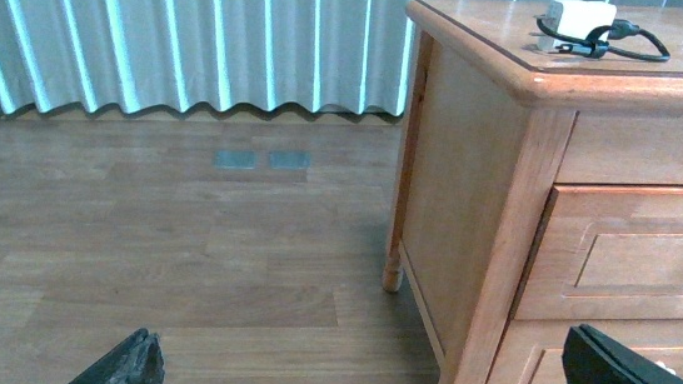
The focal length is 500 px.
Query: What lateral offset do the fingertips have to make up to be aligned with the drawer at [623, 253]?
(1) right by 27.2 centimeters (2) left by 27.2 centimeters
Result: 1
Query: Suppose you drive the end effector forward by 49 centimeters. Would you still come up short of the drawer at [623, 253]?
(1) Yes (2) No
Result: 2
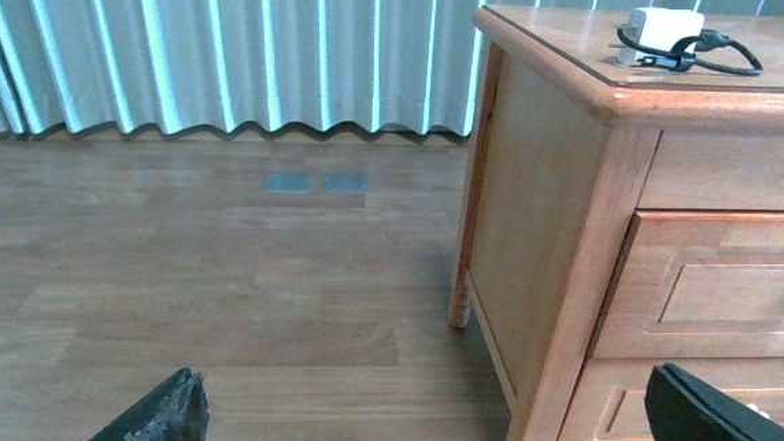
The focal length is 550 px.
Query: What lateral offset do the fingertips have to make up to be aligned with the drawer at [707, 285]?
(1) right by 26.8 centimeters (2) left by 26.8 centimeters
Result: 1
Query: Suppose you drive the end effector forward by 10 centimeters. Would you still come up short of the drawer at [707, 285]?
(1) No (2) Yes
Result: 2
